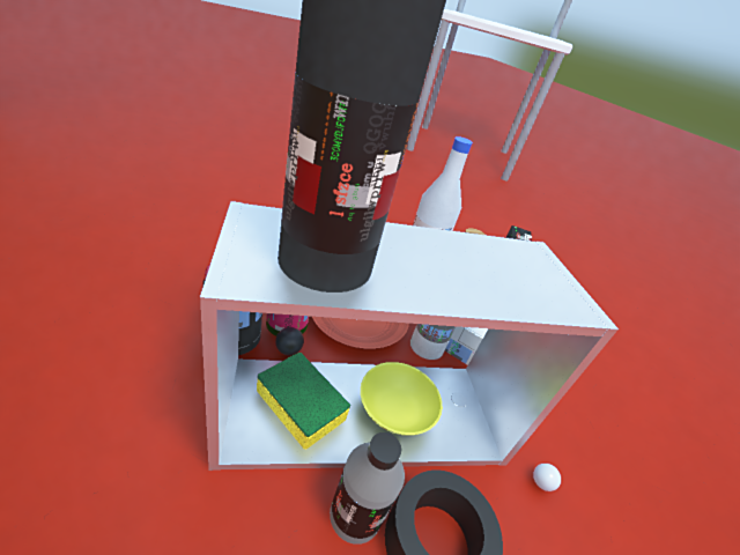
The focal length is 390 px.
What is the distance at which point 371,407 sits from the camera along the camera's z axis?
539 millimetres

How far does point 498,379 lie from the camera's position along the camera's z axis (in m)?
0.553

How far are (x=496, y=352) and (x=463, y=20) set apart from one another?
116.3 centimetres

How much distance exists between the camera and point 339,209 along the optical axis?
287 mm

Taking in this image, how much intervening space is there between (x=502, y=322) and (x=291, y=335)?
329mm

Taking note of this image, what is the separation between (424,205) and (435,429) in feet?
1.254

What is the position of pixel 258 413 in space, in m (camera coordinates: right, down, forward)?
(-0.143, 0.174, 0.506)

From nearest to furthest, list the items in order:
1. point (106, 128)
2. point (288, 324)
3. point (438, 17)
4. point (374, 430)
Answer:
point (438, 17), point (374, 430), point (288, 324), point (106, 128)

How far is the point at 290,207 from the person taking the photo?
0.304 meters

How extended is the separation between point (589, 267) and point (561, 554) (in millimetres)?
790

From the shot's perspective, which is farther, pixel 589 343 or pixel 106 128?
pixel 106 128

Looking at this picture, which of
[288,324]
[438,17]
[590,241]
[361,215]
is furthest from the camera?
[590,241]

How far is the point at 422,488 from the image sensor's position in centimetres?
43.7

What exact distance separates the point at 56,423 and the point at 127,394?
7.4cm

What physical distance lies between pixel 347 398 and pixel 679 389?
0.645 m

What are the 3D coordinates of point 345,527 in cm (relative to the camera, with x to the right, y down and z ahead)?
(-2.6, 26.0, 40.9)

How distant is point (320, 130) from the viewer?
258 mm

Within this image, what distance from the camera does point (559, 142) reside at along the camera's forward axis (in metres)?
2.220

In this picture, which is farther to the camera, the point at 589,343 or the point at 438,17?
the point at 589,343

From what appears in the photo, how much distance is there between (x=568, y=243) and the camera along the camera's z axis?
1.161 metres

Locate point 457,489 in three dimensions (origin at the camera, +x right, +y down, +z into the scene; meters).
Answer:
(0.098, 0.239, 0.445)

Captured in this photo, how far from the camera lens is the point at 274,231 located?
0.390 meters

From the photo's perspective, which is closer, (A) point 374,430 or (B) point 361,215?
(B) point 361,215
